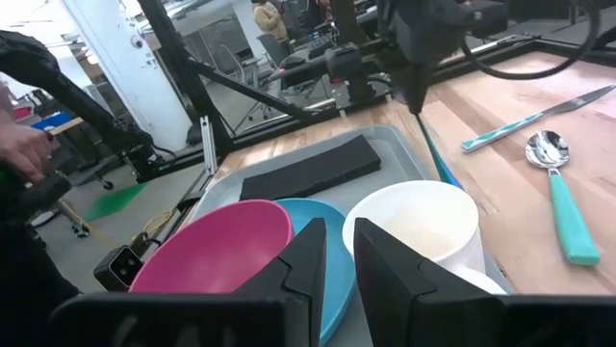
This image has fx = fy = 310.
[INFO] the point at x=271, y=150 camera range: 70 centimeters
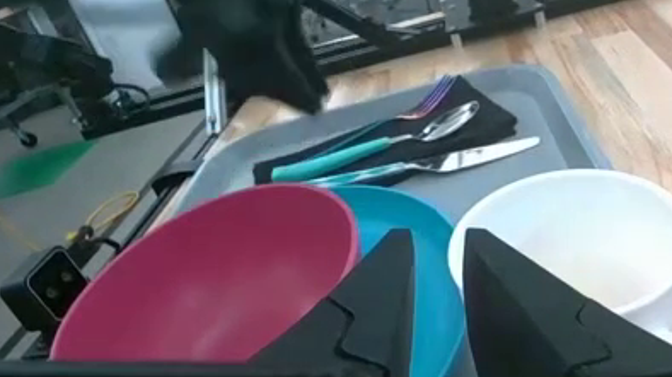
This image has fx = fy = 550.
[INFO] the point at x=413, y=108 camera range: 55 centimeters
